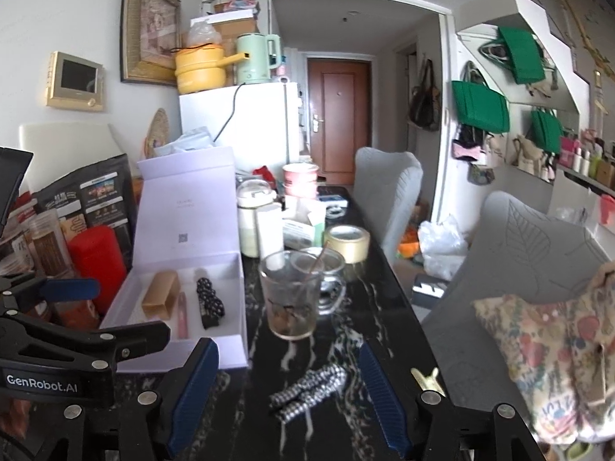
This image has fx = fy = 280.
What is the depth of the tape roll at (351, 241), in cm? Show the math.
Physical span ≈ 9.8 cm
Opposite edges: (323, 240), (368, 247)
Apparent span = √((368 − 323)² + (247 − 240)²) = 46 px
Distance from the camera = focal length × physical span ÷ apparent span = 280 × 9.8 ÷ 46 = 59.7 cm
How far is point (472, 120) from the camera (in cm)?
128.3
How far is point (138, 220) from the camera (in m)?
0.521
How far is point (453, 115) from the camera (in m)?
1.426
